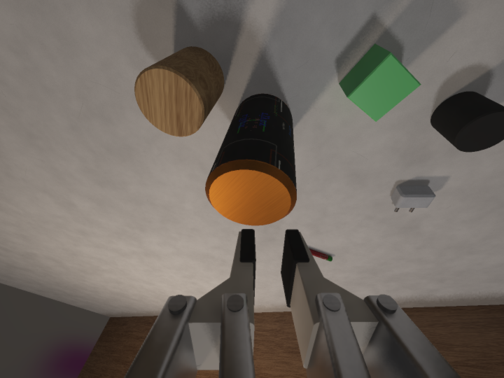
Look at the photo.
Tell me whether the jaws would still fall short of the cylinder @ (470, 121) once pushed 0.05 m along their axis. Yes.
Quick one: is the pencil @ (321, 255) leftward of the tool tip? No.
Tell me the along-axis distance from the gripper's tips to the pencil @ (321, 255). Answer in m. 0.236 m.
